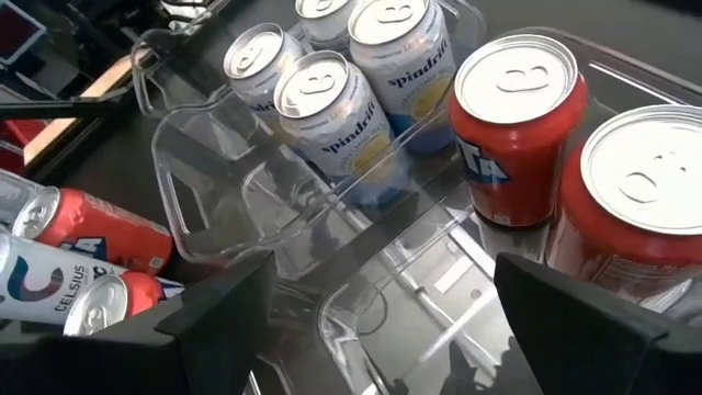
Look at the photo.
Q1. From the camera, how far is pixel (472, 18), in millimetres?
A1. 232

Q2. camera to pixel (348, 217) distance pls
In millimetres, please.
A2. 325

Q3. Camera-to-pixel (34, 65) range, in millimetres?
A3. 2195

